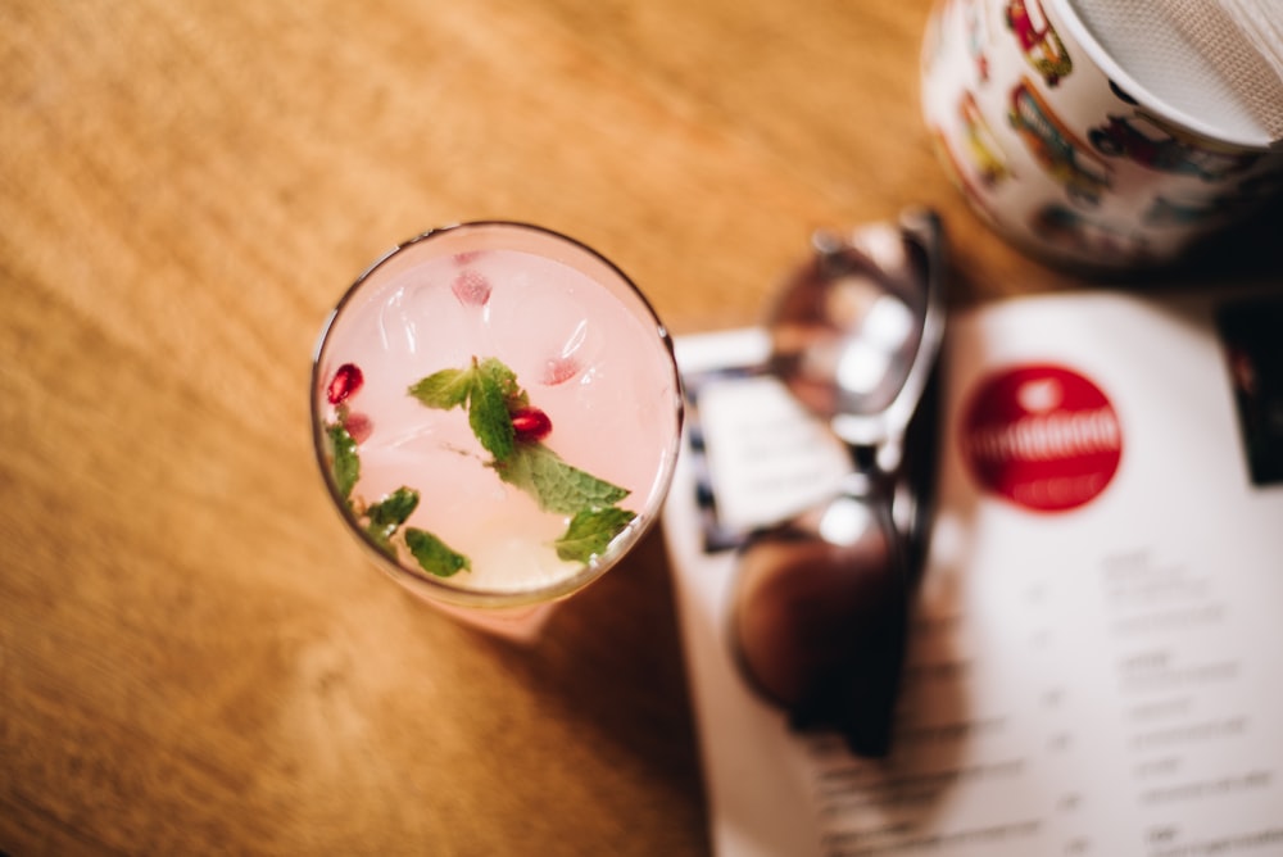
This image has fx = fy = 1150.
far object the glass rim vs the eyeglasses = eyeglasses
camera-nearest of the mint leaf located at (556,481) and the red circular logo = mint leaf
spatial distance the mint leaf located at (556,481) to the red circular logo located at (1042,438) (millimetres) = 152
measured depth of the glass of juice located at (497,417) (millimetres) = 250
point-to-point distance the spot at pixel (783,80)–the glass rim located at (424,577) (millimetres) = 181
